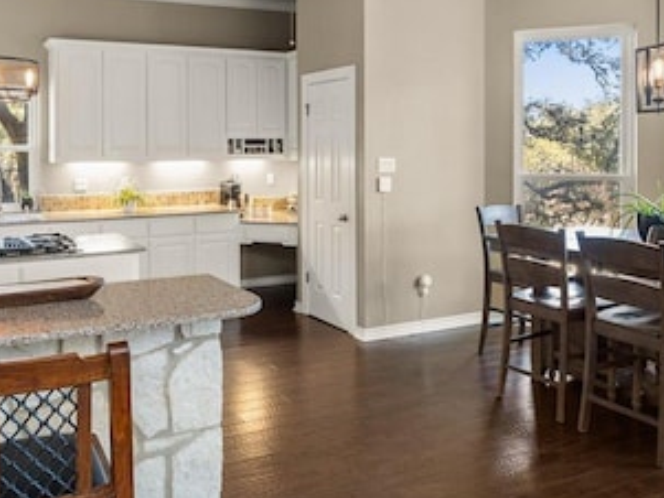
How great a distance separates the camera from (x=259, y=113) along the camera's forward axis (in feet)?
21.0

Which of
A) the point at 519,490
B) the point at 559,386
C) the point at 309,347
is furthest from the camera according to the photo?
the point at 309,347

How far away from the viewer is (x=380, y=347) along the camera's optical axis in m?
5.12

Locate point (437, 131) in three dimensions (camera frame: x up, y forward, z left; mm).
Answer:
(929, 5437, -796)

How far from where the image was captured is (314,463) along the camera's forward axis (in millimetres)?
3261

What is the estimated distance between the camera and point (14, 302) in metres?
1.84

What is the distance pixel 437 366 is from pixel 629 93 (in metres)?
2.50

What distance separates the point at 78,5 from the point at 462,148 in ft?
11.5

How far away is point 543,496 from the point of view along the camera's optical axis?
3094 mm

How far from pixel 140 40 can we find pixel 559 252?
4.10 m

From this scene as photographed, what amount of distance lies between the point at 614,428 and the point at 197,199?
399cm

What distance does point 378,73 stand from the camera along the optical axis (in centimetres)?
508

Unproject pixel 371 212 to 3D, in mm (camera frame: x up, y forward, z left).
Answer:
(285, 5221, -273)

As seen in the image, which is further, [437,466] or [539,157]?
[539,157]

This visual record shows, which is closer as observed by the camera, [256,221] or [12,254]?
[12,254]

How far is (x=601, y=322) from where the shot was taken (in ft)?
12.3

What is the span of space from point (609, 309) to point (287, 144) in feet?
11.4

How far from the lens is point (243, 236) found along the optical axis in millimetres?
6294

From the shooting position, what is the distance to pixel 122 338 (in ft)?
6.17

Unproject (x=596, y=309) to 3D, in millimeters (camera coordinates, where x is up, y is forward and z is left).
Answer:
(-294, 3913, -1352)

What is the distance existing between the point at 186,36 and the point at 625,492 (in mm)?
4980

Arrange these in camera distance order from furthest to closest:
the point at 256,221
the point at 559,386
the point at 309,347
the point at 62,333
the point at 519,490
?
1. the point at 256,221
2. the point at 309,347
3. the point at 559,386
4. the point at 519,490
5. the point at 62,333
